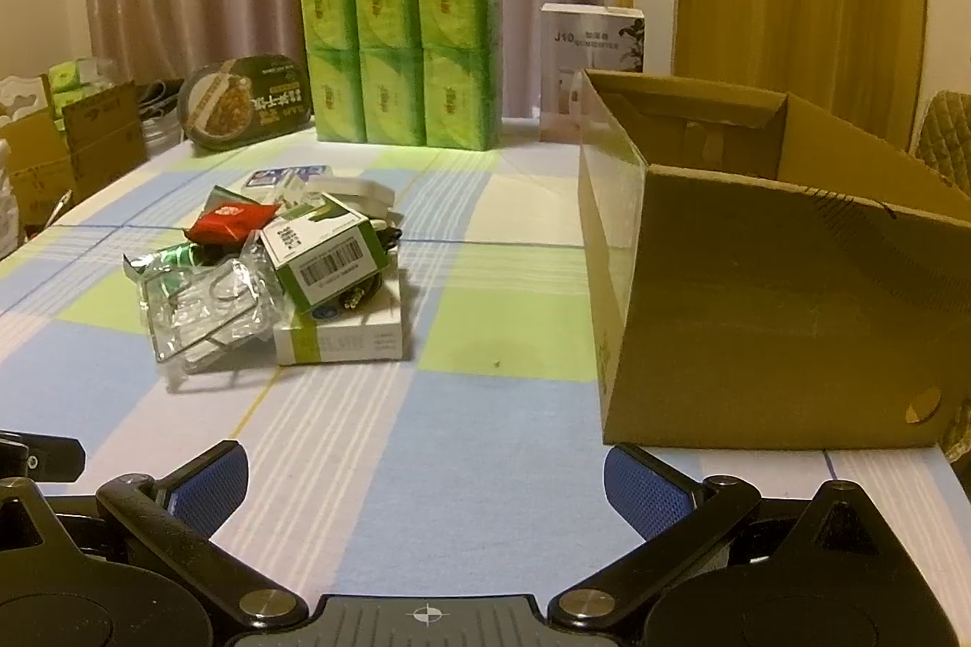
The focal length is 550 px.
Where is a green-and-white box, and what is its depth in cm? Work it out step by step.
Pixel: (325, 247)
Opposite edges: (276, 272), (370, 221)
Size in the image = sqrt((370 - 276)^2 + (272 - 221)^2) = 107 px
Real size ≈ 5.5 cm
Distance = focal length * real size / size in the image = 550 * 5.5 / 107 = 28.3 cm
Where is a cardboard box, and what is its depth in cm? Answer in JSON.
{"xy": [793, 287], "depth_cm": 17.8}
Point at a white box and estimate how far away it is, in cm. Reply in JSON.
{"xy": [579, 37], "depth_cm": 59.4}
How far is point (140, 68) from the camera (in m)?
1.694
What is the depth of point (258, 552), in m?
0.194
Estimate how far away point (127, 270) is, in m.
0.327
